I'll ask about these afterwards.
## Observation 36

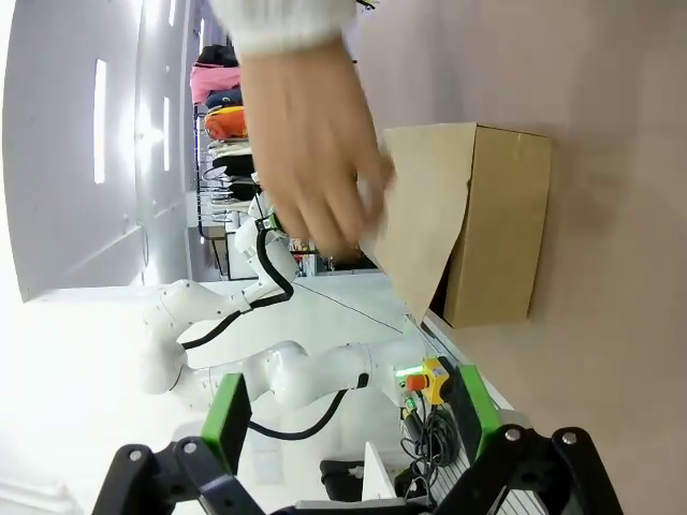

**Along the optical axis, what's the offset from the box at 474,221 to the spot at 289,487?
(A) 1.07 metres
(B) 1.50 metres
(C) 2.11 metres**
C

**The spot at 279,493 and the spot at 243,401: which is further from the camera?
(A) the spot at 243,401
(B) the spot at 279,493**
B

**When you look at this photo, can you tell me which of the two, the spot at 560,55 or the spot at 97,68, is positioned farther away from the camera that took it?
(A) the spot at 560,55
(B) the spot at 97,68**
B

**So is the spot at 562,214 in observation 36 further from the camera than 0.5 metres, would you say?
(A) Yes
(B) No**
B

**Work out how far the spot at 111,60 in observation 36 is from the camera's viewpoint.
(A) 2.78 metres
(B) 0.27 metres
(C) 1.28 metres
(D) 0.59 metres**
A

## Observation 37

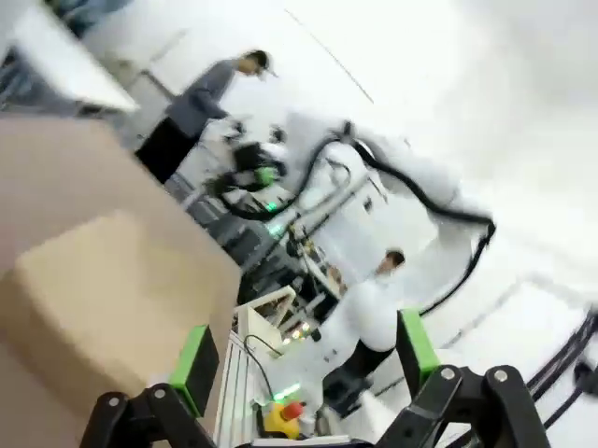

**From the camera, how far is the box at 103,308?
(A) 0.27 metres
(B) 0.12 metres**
A

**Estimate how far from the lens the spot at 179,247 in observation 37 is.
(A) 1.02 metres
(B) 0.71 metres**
B

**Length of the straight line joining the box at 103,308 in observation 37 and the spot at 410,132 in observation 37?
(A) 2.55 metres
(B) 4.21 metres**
B

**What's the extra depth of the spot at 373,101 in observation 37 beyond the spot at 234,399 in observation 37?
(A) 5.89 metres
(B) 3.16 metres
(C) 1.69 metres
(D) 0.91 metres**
B

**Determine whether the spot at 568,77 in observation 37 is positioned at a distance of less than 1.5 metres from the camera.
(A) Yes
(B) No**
B

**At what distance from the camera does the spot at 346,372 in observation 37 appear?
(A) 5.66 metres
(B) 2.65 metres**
B

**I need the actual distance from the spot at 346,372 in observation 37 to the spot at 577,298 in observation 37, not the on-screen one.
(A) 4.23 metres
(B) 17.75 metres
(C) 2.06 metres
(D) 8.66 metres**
C

